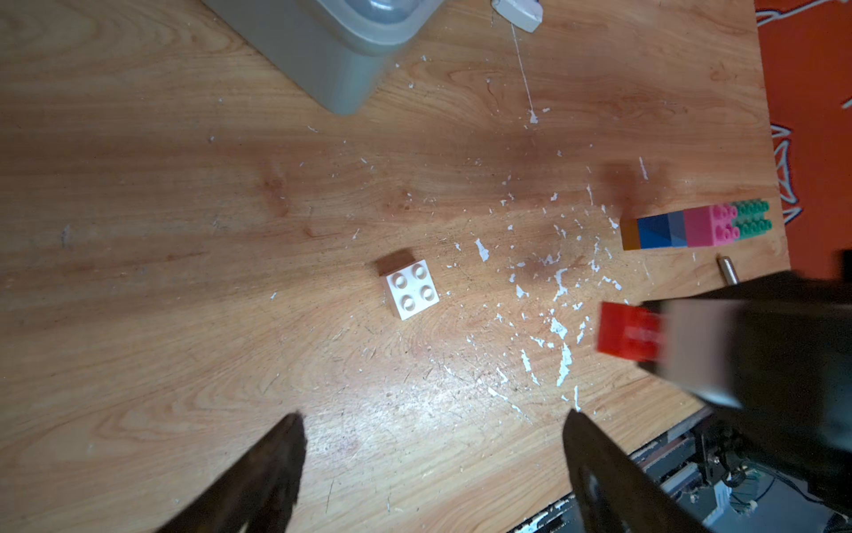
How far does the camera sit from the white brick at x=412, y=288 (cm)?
21.5 cm.
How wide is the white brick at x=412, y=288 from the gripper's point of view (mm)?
34 mm.
